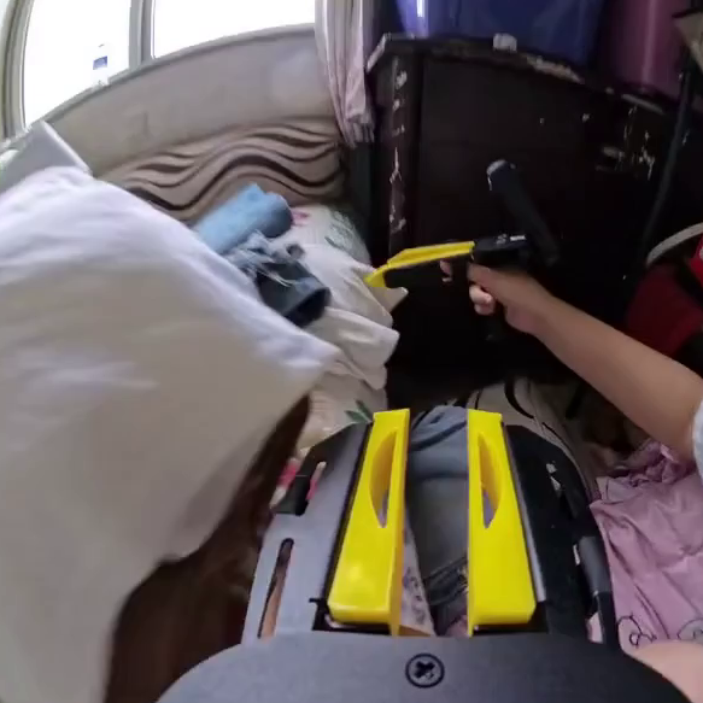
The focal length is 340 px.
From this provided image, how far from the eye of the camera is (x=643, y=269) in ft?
1.612

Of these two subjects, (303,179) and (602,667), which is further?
(303,179)

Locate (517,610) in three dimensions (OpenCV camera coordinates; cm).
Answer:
(3.0, 5.0, 4.7)

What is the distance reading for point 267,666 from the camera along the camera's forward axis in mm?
42

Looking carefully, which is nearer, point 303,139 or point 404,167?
point 404,167

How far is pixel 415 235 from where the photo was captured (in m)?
0.576

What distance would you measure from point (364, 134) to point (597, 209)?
1.889ft

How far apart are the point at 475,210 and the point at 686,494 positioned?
0.554 m

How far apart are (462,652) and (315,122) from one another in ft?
3.459

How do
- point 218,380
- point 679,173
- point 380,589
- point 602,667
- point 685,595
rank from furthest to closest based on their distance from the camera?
point 679,173
point 685,595
point 218,380
point 380,589
point 602,667

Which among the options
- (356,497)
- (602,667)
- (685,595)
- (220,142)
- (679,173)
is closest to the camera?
(602,667)

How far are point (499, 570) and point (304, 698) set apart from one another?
47 mm

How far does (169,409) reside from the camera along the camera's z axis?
100 millimetres

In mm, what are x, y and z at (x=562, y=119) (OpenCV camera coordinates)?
(323, -417, 437)

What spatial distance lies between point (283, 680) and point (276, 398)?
0.296 feet

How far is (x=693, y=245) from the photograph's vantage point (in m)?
0.377

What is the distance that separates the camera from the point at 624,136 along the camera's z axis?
42.0 centimetres

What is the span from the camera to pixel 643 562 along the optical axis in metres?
0.257

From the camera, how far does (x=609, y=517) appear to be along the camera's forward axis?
13.30 inches

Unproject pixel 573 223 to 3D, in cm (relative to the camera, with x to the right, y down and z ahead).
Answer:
(41.2, -26.9, 54.9)

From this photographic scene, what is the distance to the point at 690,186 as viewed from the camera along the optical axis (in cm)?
40.7

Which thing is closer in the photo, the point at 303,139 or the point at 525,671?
the point at 525,671

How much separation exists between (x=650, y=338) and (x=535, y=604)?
686mm
